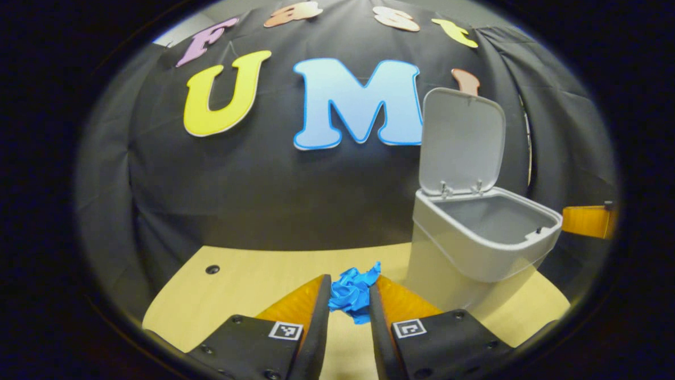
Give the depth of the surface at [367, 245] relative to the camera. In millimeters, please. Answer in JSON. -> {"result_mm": 644}
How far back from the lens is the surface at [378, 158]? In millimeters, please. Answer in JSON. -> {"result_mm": 537}
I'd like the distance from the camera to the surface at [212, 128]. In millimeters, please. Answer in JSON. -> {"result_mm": 472}
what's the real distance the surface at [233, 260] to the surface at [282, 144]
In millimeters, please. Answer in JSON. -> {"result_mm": 539}
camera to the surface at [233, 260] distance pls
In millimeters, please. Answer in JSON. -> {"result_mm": 594}
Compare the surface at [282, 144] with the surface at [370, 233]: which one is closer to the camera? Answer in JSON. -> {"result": "surface at [282, 144]"}
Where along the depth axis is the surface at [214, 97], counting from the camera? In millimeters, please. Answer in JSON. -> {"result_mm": 447}
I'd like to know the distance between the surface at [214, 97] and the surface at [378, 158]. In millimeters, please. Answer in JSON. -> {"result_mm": 625}
